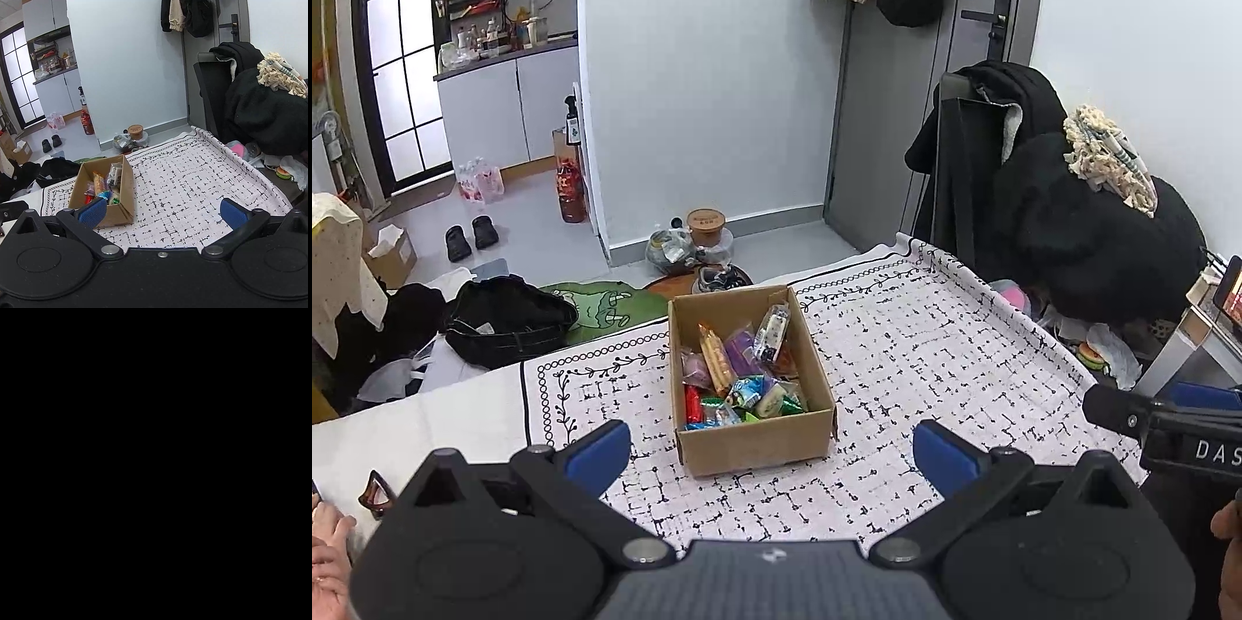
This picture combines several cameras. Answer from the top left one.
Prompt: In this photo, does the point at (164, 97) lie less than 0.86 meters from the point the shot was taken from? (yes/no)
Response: No

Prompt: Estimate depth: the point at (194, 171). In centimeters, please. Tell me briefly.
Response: Looking through the camera, the point at (194, 171) is about 55.0 centimeters away.

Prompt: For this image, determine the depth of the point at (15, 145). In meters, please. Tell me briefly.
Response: The point at (15, 145) lies at roughly 1.686 meters from the camera.

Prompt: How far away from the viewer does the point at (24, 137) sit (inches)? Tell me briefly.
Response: The point at (24, 137) sits 92.5 inches from the camera.

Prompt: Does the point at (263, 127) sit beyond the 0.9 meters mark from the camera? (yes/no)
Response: No

